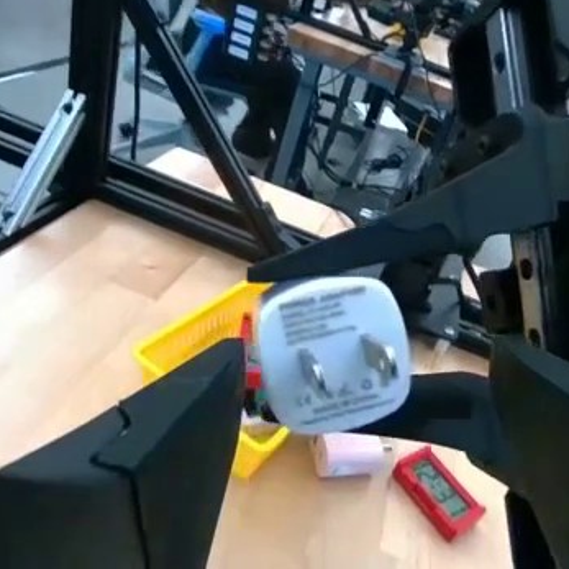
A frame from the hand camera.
The straight-line distance between the gripper tips and the white plug adapter at <330, 356> is 9 millimetres.
